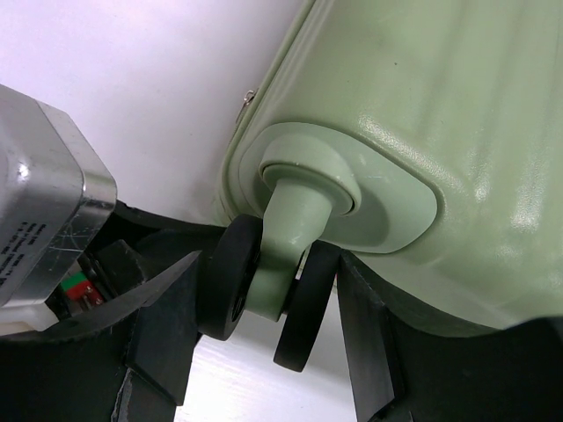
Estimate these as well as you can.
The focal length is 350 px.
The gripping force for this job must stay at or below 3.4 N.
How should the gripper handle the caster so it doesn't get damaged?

Hold it gently and turn it without forcing it sideways, so the stem isn't strained.

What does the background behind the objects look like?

It is a plain, pale, whitish surface.

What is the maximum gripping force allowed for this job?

3.4 N

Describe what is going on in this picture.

A dark gripper is reaching toward a caster with black wheels on a pale green, hard-sided case. The caster's stem is the same green as the case, and a metallic box-shaped part is visible on the left against a pale background.

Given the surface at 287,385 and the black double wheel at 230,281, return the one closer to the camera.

the black double wheel at 230,281

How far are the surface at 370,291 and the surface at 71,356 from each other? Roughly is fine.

approx. 7cm

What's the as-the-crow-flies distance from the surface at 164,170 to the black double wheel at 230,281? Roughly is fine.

approx. 22cm

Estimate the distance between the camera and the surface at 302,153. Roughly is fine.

approx. 13cm

